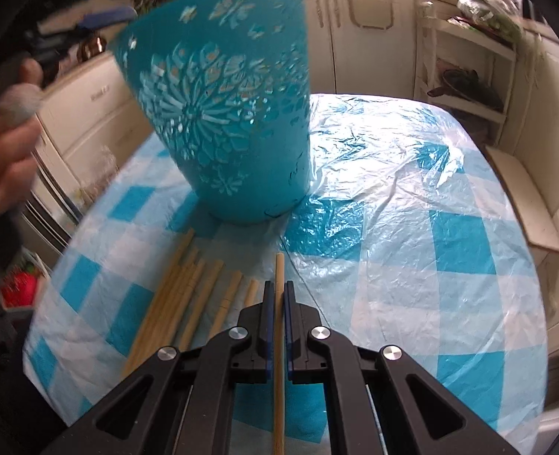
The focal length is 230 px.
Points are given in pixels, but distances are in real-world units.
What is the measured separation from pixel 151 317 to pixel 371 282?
151 millimetres

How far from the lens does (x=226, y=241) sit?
0.171 m

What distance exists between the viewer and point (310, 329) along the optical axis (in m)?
0.078

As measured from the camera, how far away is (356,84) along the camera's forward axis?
2.820ft

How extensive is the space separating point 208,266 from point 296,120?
117 mm

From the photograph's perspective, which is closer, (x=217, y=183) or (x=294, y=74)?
(x=294, y=74)

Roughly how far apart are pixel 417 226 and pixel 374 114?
0.197 metres

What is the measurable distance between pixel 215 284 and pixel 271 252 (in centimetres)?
4.5

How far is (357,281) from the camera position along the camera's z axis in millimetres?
134

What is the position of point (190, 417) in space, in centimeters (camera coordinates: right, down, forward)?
(-2.1, 4.5, 3.7)

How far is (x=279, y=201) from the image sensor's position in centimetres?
16.8

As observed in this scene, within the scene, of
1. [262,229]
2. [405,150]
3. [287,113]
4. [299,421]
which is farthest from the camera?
[405,150]

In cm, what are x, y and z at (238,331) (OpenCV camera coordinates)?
(-1.5, 3.7, 7.6)

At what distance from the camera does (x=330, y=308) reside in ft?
0.414

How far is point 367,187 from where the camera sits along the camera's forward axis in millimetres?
184

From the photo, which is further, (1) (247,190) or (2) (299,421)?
(1) (247,190)

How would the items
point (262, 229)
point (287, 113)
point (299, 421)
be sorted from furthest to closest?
1. point (262, 229)
2. point (287, 113)
3. point (299, 421)

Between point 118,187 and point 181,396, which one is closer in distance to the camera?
point 181,396

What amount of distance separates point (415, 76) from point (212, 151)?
3.469 ft

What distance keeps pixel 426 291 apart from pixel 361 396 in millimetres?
102

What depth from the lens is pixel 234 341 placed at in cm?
7.0

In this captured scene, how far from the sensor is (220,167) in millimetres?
134

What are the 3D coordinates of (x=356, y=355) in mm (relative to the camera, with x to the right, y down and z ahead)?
(25, 41, 62)
